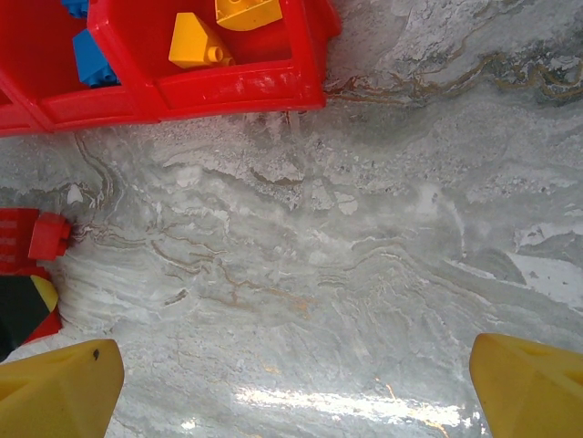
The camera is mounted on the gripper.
If I'm looking through this camera, how far away is the red lego located at (36,239)? No need to be exact.
12 inches

